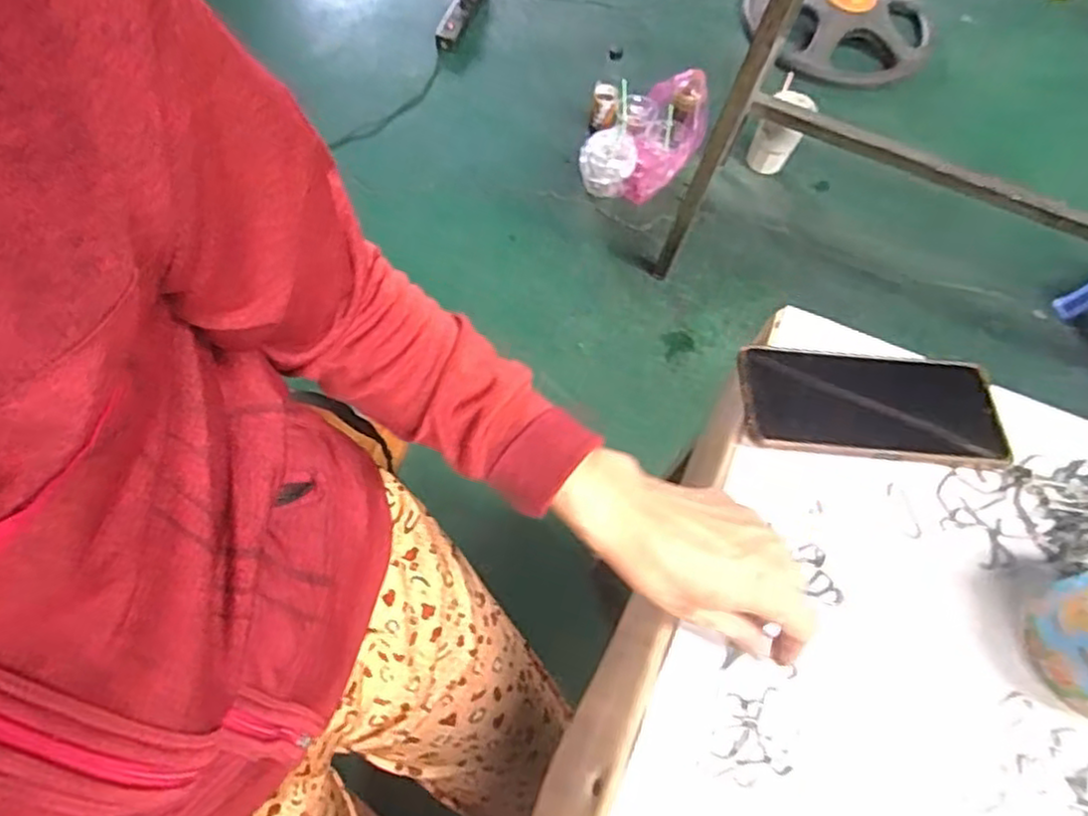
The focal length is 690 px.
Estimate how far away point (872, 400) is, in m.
0.461
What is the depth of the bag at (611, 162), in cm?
155.8
